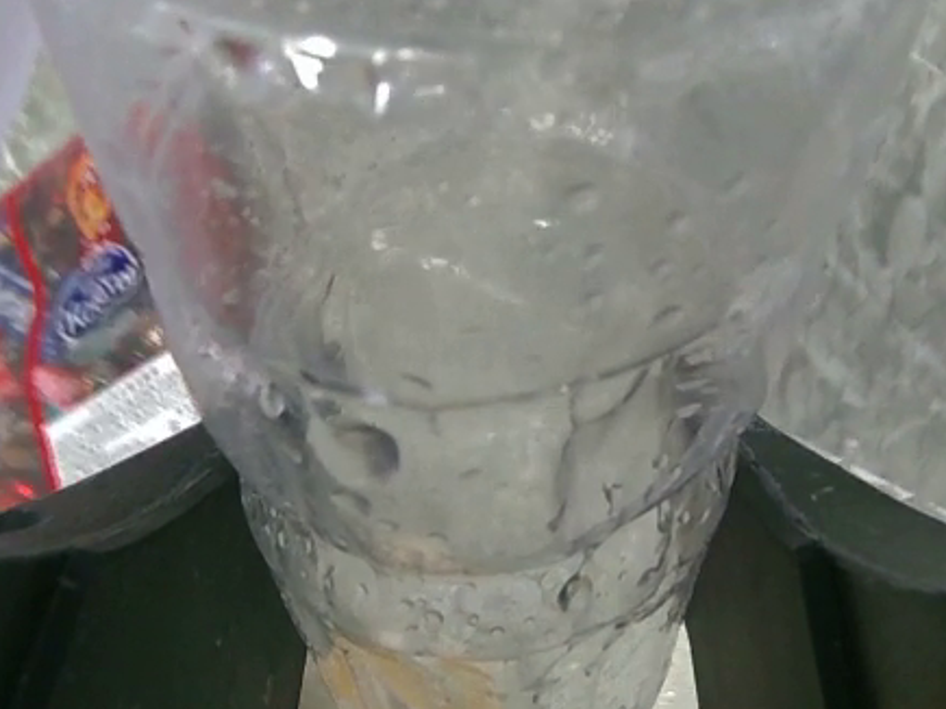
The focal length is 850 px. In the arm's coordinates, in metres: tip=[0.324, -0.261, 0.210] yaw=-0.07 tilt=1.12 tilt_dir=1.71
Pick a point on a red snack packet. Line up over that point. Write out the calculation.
Red snack packet: at (70, 386)
Going straight down, the gripper lands at: (727, 413)
Offset right in the picture ≈ -0.286 m
Offset up in the picture ≈ 0.010 m
Picture right, in the arm's axes = (cos(yaw), sin(yaw)) = (cos(-0.07), sin(-0.07)) = (0.998, -0.070)
Picture up, in the arm's axes = (-sin(yaw), cos(yaw)) = (0.070, 0.998)
Move = offset right · picture right + offset up · picture up = -0.286 · (0.998, -0.070) + 0.010 · (0.070, 0.998) = (-0.285, 0.030) m
New position = tip + move = (0.324, -0.261) + (-0.285, 0.030) = (0.039, -0.231) m
Distance to move = √((-0.285)² + 0.030²) = 0.287 m
Already lined up (within 0.02 m)? 0.287 ≥ 0.02, so no
